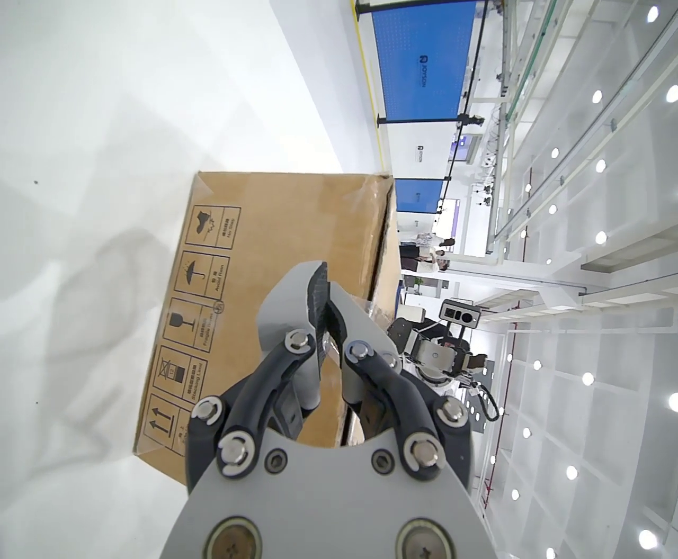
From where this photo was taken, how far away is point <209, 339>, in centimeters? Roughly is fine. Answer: 18 cm
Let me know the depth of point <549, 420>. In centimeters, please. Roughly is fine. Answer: 514 cm
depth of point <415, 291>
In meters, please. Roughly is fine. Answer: 7.67 m
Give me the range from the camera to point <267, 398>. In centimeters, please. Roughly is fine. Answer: 7 cm
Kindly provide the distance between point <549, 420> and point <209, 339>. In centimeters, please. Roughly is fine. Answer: 748 cm
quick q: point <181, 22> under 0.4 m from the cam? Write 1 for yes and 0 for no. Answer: 1
